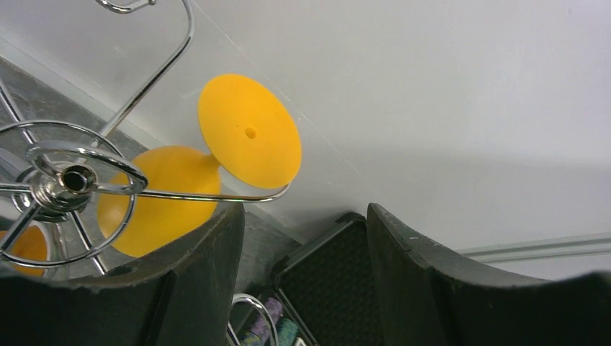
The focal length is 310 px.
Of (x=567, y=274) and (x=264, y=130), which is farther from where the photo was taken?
(x=567, y=274)

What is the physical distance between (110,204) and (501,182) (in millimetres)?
528

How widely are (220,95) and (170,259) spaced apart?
0.117 metres

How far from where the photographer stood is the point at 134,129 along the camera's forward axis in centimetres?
48.1

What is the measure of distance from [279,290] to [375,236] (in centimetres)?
46.7

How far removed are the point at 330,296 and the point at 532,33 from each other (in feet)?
1.658

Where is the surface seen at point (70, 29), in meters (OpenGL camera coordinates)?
(-0.288, 0.173, -0.369)

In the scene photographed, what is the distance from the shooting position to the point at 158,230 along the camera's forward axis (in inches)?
9.33

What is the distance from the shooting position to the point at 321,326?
0.593 metres

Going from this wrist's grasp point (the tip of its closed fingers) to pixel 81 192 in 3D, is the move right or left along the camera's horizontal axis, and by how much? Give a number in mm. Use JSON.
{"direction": "left", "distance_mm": 81}

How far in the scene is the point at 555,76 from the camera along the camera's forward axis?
1.119ft

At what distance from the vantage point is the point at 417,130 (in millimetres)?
432

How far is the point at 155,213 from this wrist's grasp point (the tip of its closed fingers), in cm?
13.9

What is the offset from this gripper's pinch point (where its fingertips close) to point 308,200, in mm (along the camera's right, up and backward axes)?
(-3, -34, -466)

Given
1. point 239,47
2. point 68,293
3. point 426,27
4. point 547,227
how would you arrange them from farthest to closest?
point 547,227 > point 239,47 > point 426,27 > point 68,293

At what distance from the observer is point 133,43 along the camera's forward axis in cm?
37.6

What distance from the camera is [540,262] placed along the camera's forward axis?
0.621 meters

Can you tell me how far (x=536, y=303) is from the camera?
44 mm

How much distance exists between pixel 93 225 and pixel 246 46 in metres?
0.303

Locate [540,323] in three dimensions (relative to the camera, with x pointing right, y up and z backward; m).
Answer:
(0.033, -0.021, -0.043)

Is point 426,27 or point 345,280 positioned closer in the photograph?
point 426,27

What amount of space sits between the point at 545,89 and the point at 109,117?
0.577 m

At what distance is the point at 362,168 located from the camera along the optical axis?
513 millimetres

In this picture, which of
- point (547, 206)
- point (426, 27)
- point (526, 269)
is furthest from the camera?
point (526, 269)

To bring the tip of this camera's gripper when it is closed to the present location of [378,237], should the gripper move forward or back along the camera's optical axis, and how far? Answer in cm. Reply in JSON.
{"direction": "back", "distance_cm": 2.7}

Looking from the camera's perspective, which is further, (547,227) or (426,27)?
(547,227)

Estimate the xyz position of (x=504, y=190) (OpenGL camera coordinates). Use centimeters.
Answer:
(31.9, -2.7, -50.9)
